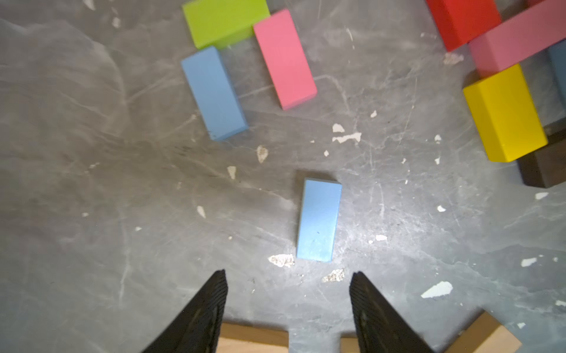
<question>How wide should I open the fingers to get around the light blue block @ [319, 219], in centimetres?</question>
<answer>About 3.0 centimetres</answer>
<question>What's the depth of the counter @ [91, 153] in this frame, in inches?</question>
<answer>About 6.9 inches</answer>
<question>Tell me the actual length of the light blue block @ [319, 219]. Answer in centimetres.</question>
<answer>About 6.2 centimetres</answer>
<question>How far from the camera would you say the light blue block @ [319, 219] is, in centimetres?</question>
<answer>About 15.6 centimetres</answer>
